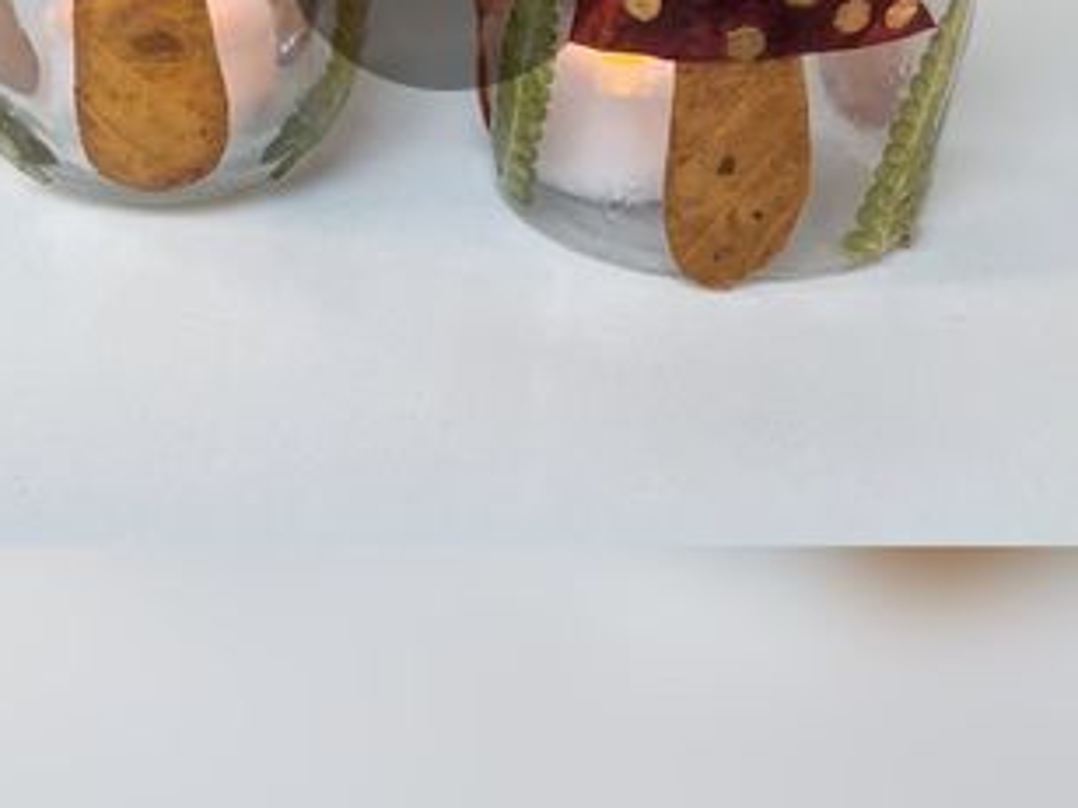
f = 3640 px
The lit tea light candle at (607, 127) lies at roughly 529 millimeters from the camera.
